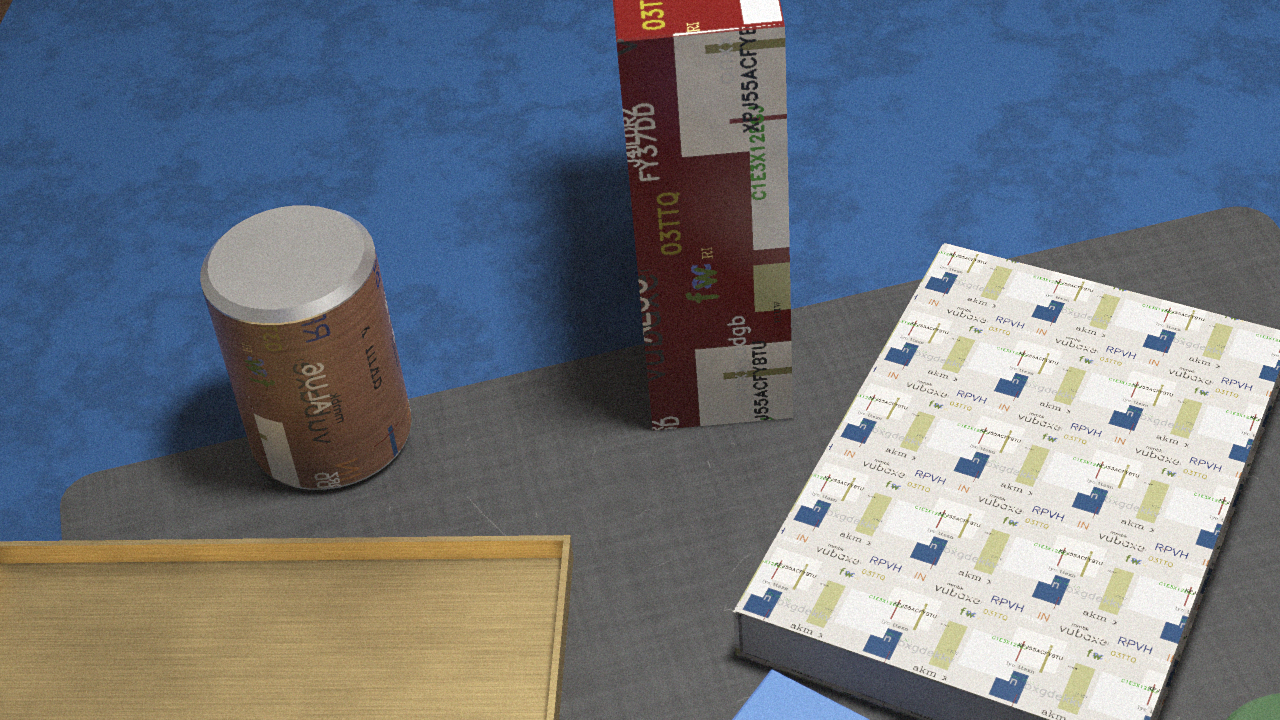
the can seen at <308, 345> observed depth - 80.6 cm
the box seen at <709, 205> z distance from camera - 79.2 cm
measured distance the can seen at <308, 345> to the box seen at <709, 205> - 17.5 cm
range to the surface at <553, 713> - 75.9 cm
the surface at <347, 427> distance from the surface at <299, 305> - 7.2 cm
